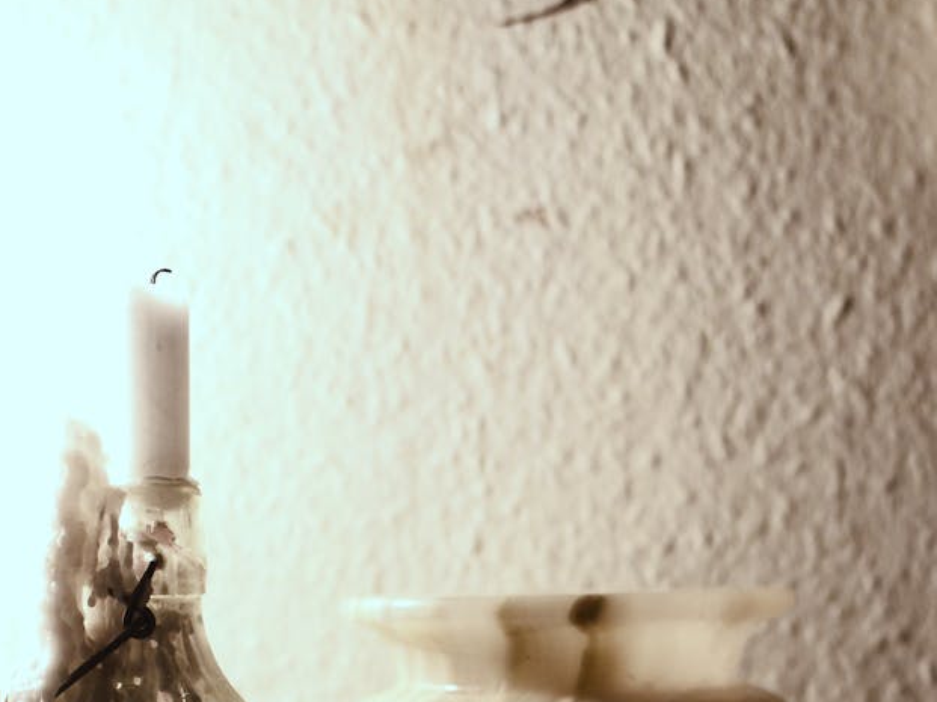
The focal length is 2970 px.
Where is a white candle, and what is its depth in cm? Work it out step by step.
Pixel: (160, 381)
Edges: (159, 272), (162, 477)
Apparent span = √((162 − 159)² + (477 − 272)²) = 205 px
Physical span ≈ 6.6 cm
Depth = focal length × physical span ÷ apparent span = 2970 × 6.6 ÷ 205 = 95.6 cm
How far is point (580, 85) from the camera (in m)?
1.200
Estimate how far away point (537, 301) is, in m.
1.200
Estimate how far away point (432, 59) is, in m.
1.200
